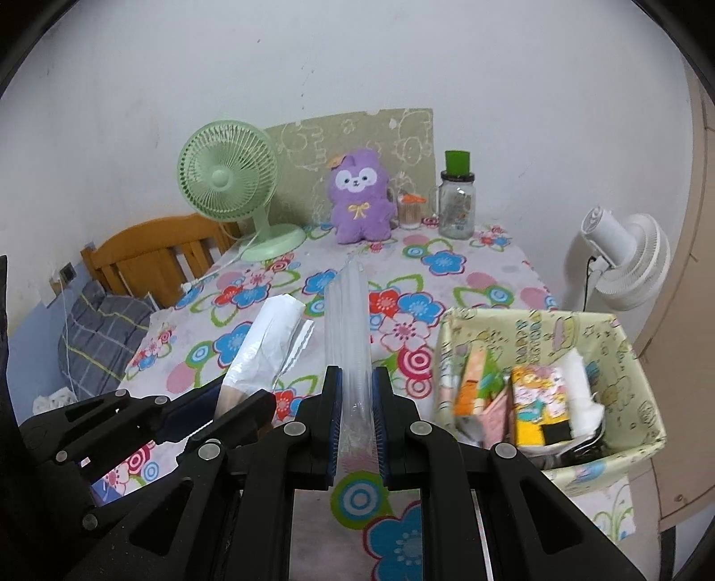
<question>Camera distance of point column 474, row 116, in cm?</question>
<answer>49.2 centimeters</answer>
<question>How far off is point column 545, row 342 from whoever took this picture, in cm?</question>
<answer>22.3 centimeters</answer>
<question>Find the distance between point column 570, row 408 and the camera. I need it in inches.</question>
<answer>6.2 inches</answer>
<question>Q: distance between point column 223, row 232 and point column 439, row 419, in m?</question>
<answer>0.760 meters</answer>
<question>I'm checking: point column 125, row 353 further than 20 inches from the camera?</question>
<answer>yes</answer>
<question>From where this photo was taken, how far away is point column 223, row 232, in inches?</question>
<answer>28.1 inches</answer>
